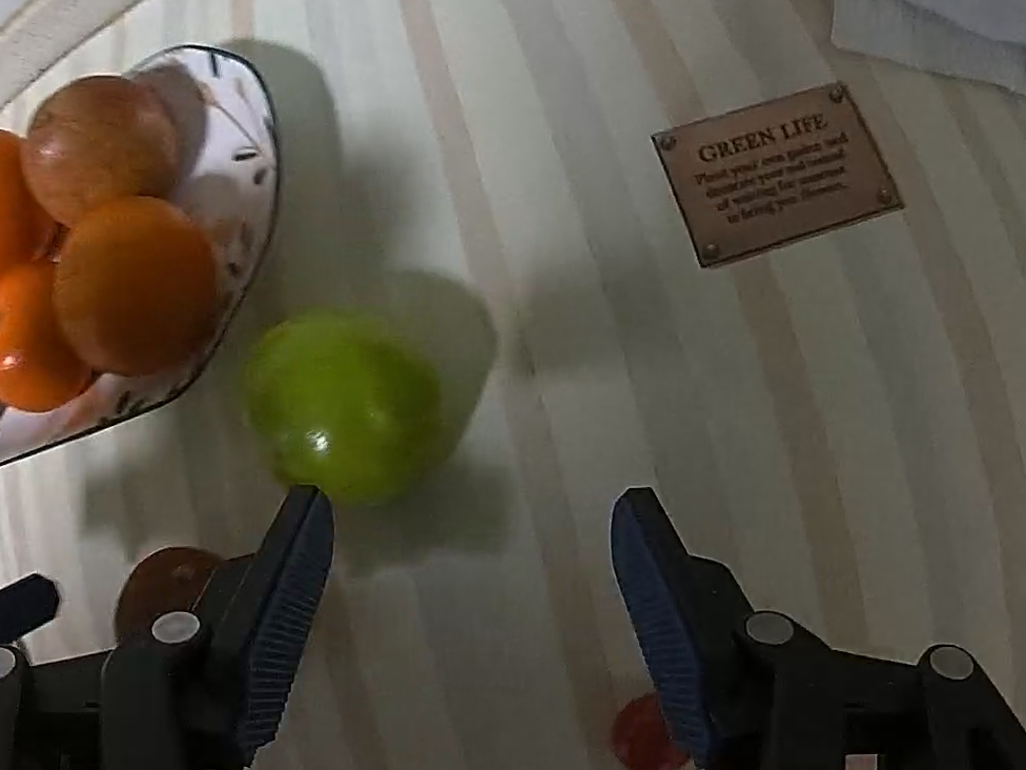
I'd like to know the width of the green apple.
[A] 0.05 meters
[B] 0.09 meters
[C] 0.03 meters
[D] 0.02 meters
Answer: A
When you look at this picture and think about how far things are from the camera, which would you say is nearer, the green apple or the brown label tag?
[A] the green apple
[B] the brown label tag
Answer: A
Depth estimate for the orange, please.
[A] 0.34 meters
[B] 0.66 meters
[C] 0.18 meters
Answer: C
